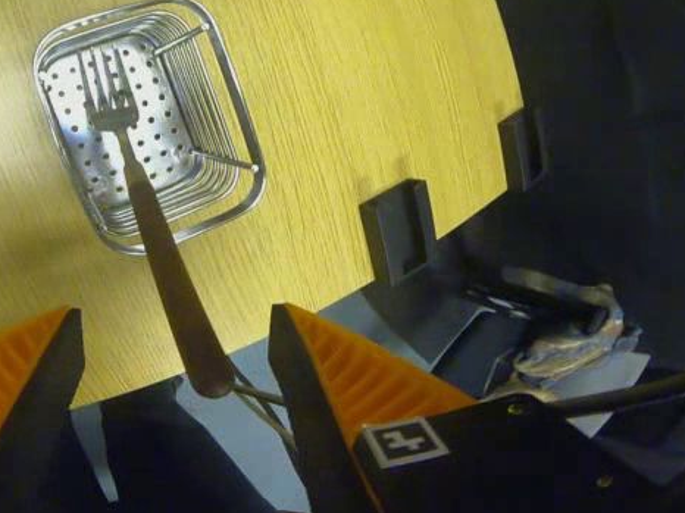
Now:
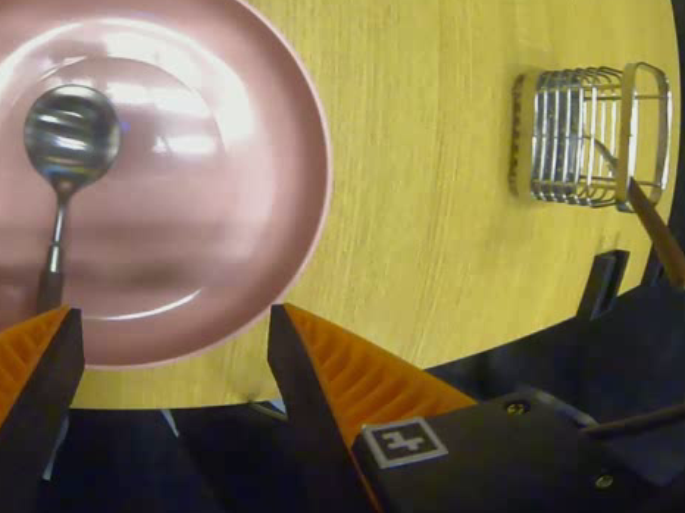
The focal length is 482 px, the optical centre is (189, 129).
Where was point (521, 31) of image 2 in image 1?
[38, 9]
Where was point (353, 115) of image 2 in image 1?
out of view
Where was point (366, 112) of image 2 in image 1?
out of view
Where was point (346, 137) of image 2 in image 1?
out of view
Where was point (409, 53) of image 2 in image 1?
out of view
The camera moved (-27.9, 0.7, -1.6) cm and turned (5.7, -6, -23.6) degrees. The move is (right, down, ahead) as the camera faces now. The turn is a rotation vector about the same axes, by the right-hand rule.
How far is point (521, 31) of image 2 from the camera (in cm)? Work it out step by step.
Match in image 1: (38, 9)
Lens distortion: too large to triangulate
Depth ≈ 29.7 cm
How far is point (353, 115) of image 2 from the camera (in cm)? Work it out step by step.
Match in image 1: out of view, so can't triangulate
Depth ≈ 26.3 cm
